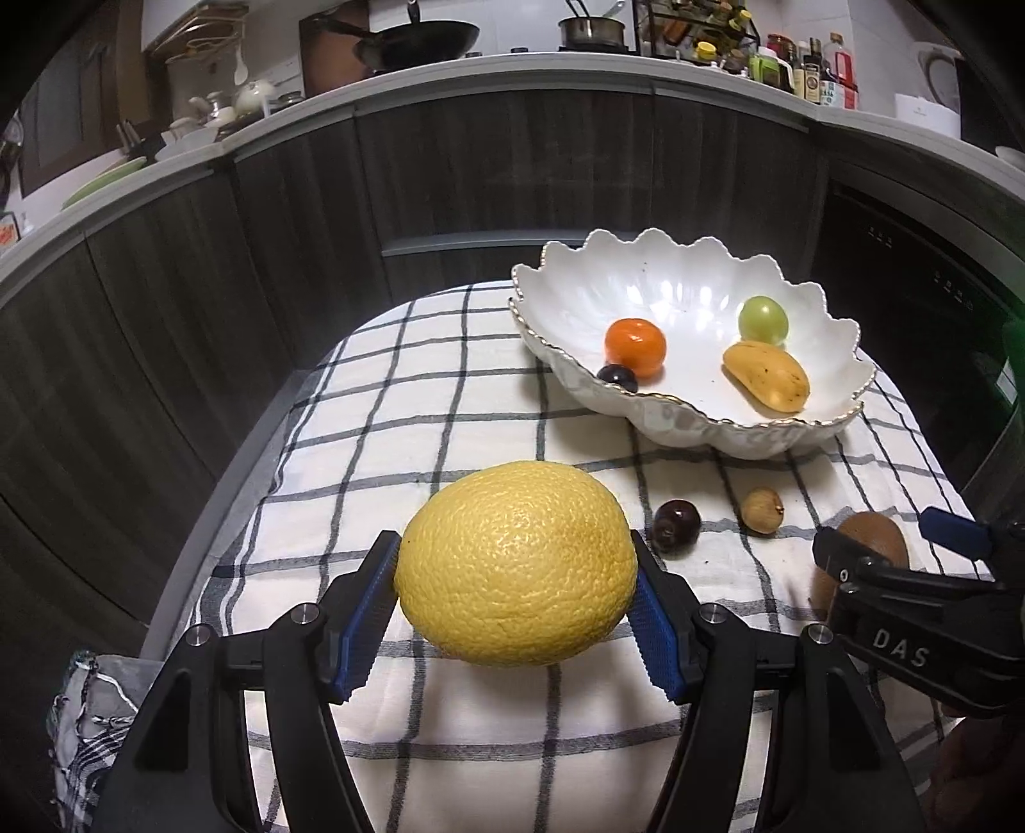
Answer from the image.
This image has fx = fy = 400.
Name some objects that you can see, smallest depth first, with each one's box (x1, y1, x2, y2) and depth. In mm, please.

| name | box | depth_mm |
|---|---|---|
| dark blueberry | [652, 500, 701, 554] | 175 |
| small brown longan | [741, 487, 784, 536] | 176 |
| yellow mango | [723, 340, 810, 413] | 224 |
| dark blueberry | [597, 364, 638, 393] | 244 |
| orange tomato | [605, 318, 666, 378] | 256 |
| green grape | [738, 296, 789, 345] | 268 |
| white scalloped bowl | [509, 229, 876, 459] | 314 |

